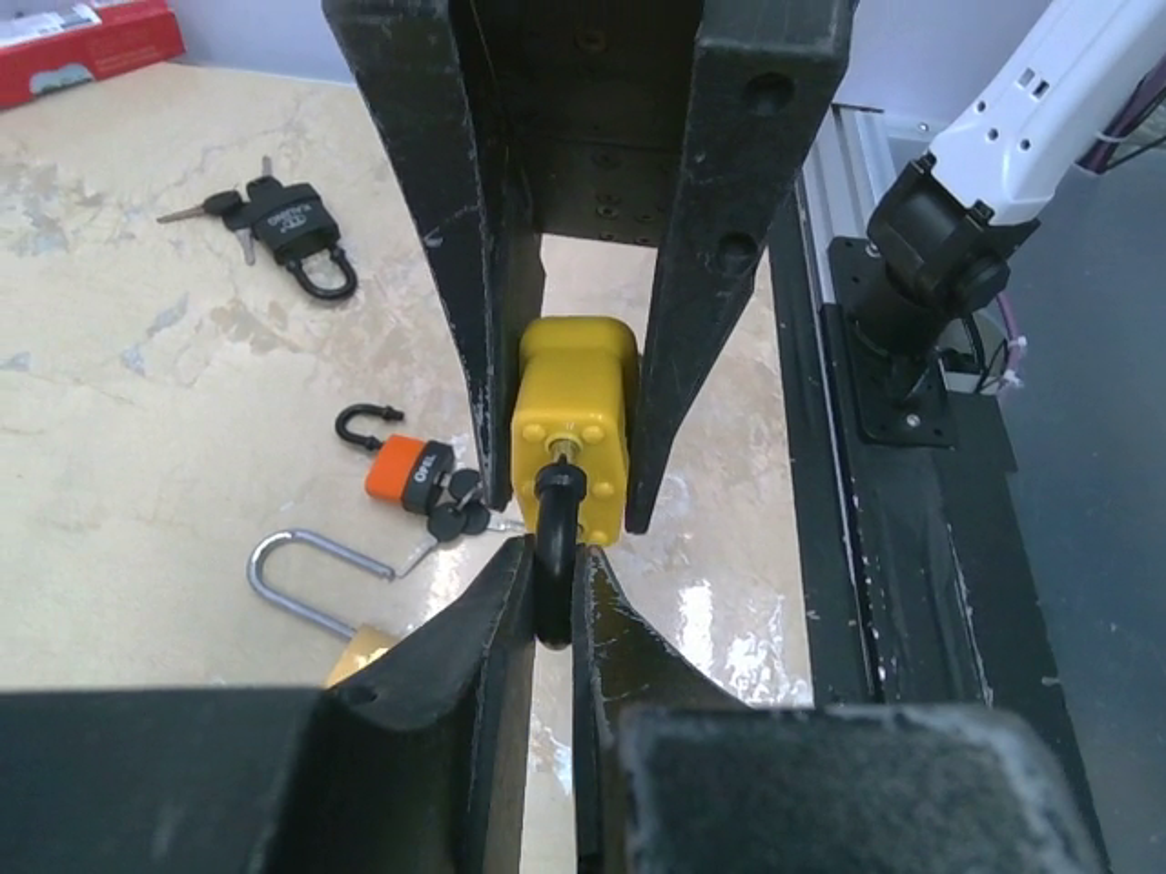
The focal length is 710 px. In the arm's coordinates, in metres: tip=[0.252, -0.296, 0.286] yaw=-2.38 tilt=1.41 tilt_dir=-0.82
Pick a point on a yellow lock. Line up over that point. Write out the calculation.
Yellow lock: pixel (580, 365)
Going straight down, the gripper lands at: (555, 559)
Error right in the picture ≈ 0.003 m
Error up in the picture ≈ 0.043 m
Picture right, in the arm's axes = (cos(yaw), sin(yaw)) = (cos(-2.38), sin(-2.38)) = (-0.724, -0.690)
Picture up, in the arm's axes = (-sin(yaw), cos(yaw)) = (0.690, -0.724)
Move = error right · picture right + error up · picture up = 0.003 · (-0.724, -0.690) + 0.043 · (0.690, -0.724) = (0.027, -0.033) m
New position = tip + move = (0.252, -0.296) + (0.027, -0.033) = (0.279, -0.329) m
Distance to move = √(0.027² + (-0.033)²) = 0.043 m
Lined up to begin with (within 0.02 m)? 0.043 ≥ 0.02, so no
